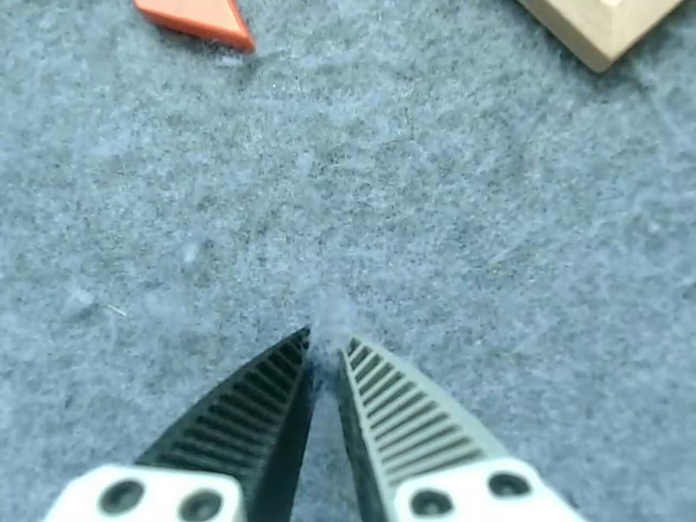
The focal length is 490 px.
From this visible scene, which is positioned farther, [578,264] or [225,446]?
[578,264]

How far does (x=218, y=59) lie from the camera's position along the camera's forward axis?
14.1cm

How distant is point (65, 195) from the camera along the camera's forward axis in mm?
145

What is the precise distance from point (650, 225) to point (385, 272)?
0.223 ft

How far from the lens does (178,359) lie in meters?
0.14

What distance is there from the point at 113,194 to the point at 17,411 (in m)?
0.07

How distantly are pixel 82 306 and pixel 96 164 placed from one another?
41 millimetres

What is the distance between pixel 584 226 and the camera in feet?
0.42

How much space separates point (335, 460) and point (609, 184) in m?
0.10

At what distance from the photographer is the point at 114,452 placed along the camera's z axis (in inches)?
5.45

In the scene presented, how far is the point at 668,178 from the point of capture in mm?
125

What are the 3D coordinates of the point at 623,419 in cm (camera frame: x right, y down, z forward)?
(6.9, 4.0, 12.3)

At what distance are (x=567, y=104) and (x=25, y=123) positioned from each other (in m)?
0.15

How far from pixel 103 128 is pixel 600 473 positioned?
6.47 inches

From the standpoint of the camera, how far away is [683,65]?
0.13 metres

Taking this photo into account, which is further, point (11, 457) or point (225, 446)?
point (11, 457)

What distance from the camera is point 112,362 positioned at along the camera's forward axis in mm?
140

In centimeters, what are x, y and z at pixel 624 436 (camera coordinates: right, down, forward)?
(6.9, 4.4, 12.3)

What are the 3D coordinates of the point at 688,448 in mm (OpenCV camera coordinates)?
(84, 46, 121)

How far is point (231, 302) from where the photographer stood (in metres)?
0.14
